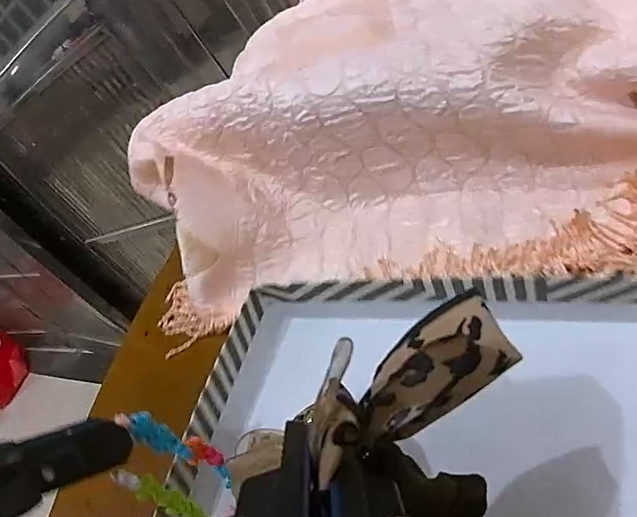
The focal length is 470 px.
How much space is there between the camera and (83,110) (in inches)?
31.77

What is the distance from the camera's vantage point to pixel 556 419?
19.6cm

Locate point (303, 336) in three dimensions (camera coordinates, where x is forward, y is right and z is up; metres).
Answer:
(0.304, -0.010, -0.051)

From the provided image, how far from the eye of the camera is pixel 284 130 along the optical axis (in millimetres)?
323

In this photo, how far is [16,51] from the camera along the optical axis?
0.706 m

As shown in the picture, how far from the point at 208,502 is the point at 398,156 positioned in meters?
0.252

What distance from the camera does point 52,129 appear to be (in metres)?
0.871

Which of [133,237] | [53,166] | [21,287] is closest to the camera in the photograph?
[53,166]

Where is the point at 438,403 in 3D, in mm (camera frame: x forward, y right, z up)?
(120, 33, -39)

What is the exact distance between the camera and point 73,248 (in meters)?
1.249

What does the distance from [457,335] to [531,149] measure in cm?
21.1

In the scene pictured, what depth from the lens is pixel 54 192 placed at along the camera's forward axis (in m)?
1.070

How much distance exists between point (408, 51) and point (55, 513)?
441mm

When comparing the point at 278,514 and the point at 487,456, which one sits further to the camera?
the point at 487,456

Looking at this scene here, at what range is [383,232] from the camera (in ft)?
1.100

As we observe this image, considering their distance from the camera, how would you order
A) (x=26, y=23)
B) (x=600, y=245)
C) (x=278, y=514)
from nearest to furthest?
(x=278, y=514), (x=600, y=245), (x=26, y=23)

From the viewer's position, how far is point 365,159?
32.4 cm

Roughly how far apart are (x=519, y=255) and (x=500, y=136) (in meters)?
0.075

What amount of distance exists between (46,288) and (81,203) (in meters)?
0.488

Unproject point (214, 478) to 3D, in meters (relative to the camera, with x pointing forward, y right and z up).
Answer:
(0.249, -0.061, -0.128)

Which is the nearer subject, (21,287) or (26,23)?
(26,23)

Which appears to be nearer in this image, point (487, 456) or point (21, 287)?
point (487, 456)

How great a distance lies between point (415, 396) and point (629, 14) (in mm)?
295
